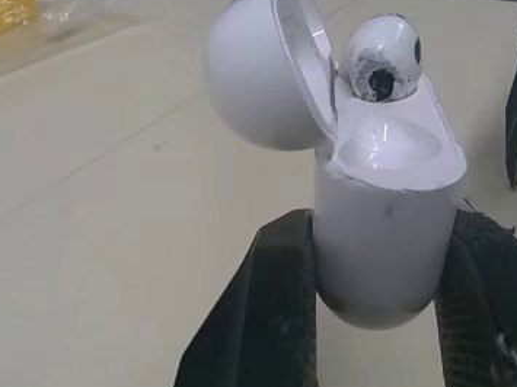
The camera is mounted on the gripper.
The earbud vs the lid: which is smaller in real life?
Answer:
the earbud
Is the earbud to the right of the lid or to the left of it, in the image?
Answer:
right
